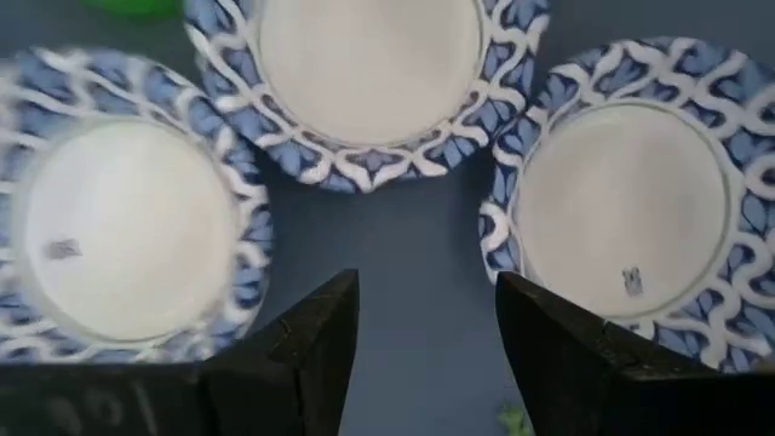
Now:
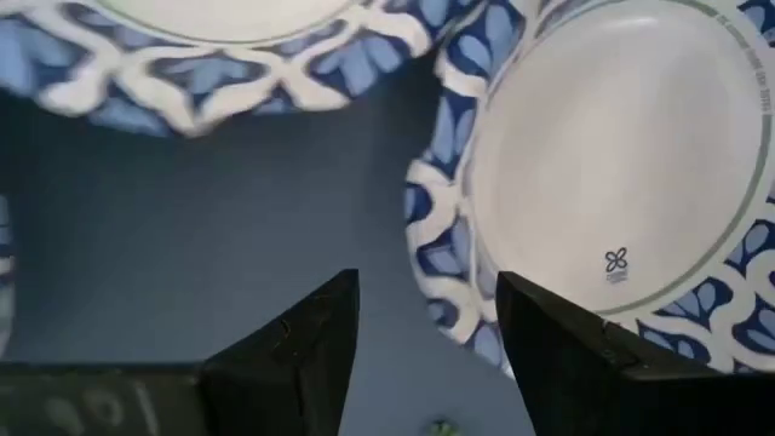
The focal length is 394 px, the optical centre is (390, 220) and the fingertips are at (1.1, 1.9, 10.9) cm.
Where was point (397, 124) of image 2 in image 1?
[470, 185]
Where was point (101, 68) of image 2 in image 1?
[327, 160]
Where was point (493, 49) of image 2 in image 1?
[523, 140]
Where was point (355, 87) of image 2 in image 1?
[451, 164]
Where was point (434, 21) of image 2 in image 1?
[490, 129]
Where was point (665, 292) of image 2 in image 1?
[674, 300]
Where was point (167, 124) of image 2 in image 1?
[357, 185]
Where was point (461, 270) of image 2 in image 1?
[515, 268]
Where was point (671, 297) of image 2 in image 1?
[679, 304]
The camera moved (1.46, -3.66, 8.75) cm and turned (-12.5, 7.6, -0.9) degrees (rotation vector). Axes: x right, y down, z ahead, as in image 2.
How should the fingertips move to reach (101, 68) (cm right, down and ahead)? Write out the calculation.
Same point in image 1: (327, 160)
Lens distortion: small
Corrected for the turn = (327, 160) rotated by (12.5, -7.6, 0.9) degrees = (268, 62)
Disparity in x = 268 - 101 = 167 px
Pixels from centre = 268 - 390 = -122 px
Depth = (focal length × move right - pixels from centre × move ahead) / disparity = (394 × 1.46 - (-122) × 8.75) / 167 = (575.24 - (-1067.5)) / 167 = 1642.74 / 167 = 9.8 cm
Right of the camera = (x - centre x) × depth / focal length = (101 - 390) × 9.8 / 394 = -7.2 cm
Down from the camera = (y - centre y) × depth / focal length = (68 - 220) × 9.8 / 394 = -3.8 cm
Offset = (right, down, depth) - fingertips = (-7.2, -3.8, 9.8) - (1.1, 1.9, 10.9) = (-8.3, -5.7, -1.1) cm
If I closed now, would that point be between the fingertips? no
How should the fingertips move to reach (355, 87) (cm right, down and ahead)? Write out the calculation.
Same point in image 1: (451, 164)
Lens distortion: small
Corrected for the turn = (451, 164) rotated by (12.5, -7.6, 0.9) degrees = (402, 74)
Disparity in x = 402 - 355 = 47 px
Pixels from centre = 402 - 390 = 12 px
Depth = (focal length × move right - pixels from centre × move ahead) / disparity = (394 × 1.46 - 12 × 8.75) / 47 = (575.24 - 105) / 47 = 470.24 / 47 = 10.0 cm
Right of the camera = (x - centre x) × depth / focal length = (355 - 390) × 10.0 / 394 = -0.9 cm
Down from the camera = (y - centre y) × depth / focal length = (87 - 220) × 10.0 / 394 = -3.4 cm
Offset = (right, down, depth) - fingertips = (-0.9, -3.4, 10.0) - (1.1, 1.9, 10.9) = (-2.0, -5.3, -0.9) cm
If I closed now, would that point be between the fingertips? no
